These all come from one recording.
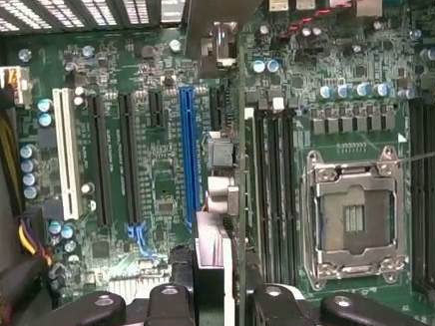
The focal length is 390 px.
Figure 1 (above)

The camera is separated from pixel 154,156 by 11 in.
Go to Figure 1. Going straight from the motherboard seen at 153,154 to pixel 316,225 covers 5 in.
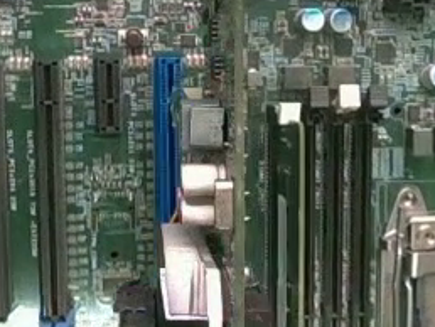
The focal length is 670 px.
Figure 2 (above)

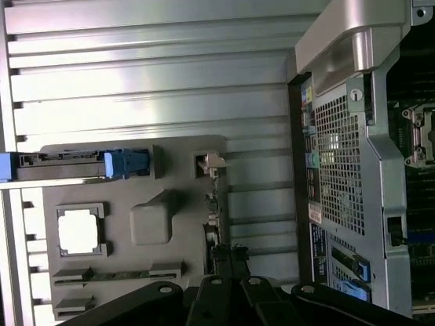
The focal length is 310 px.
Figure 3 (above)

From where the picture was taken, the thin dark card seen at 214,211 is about 12 in away.
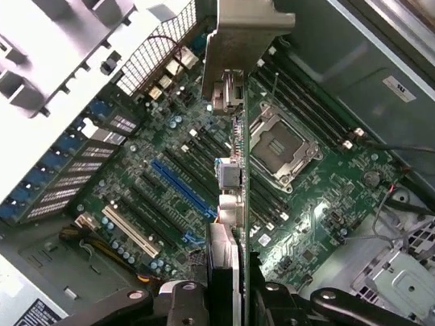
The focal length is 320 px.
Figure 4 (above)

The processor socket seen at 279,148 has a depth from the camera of 15 in.
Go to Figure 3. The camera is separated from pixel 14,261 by 14 in.
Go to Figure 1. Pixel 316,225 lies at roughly 11 in from the camera.
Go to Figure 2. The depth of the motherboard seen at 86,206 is 9 in.
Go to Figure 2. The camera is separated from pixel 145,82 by 9 in.
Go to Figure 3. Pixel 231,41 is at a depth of 14 in.
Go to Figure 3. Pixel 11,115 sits 14 in from the camera.
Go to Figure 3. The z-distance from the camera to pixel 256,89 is 15 in.
